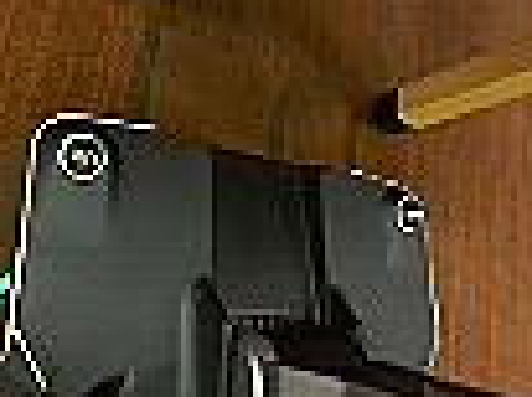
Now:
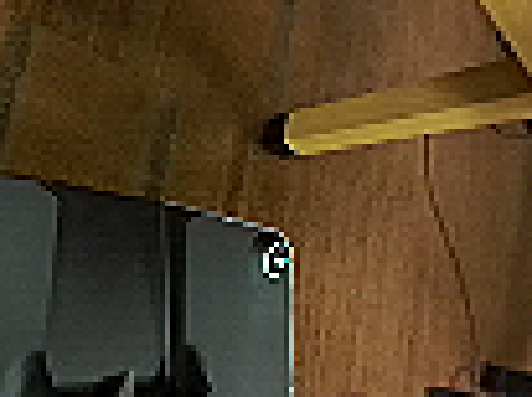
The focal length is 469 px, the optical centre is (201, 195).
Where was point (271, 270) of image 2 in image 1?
[404, 224]
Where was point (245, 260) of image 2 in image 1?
[378, 213]
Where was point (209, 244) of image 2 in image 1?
[341, 197]
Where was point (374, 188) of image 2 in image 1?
[496, 165]
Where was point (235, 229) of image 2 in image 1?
[362, 183]
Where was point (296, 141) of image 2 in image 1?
[410, 113]
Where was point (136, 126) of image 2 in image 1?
[254, 109]
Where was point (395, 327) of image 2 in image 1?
out of view
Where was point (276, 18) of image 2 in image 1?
[375, 0]
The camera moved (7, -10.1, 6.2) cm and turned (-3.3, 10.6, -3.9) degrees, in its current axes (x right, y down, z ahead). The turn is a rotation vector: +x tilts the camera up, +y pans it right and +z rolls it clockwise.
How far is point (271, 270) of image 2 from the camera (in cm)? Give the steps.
Same point in image 1: (404, 224)
Lens distortion: small
Corrected for the turn = (404, 224) rotated by (3.3, -10.6, 3.9) degrees = (306, 206)
Parallax in y = 206 - 270 = -64 px
Pixels from centre = 206 - 195 = 11 px
Depth = (focal length * move down - pixels from centre * move ahead) / parallax = (469 * (-10.1) - 11 * 6.2) / (-64) = (-4736.9 - 68.2) / (-64) = -4805.1 / (-64) = 75.1 cm
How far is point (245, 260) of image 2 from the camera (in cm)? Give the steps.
Same point in image 1: (378, 213)
Lens distortion: small
Corrected for the turn = (378, 213) rotated by (3.3, -10.6, 3.9) degrees = (284, 194)
Parallax in y = 194 - 260 = -66 px
Pixels from centre = 194 - 195 = -1 px
Depth = (focal length * move down - pixels from centre * move ahead) / parallax = (469 * (-10.1) - (-1) * 6.2) / (-66) = (-4736.9 - (-6.2)) / (-66) = -4730.7 / (-66) = 71.7 cm
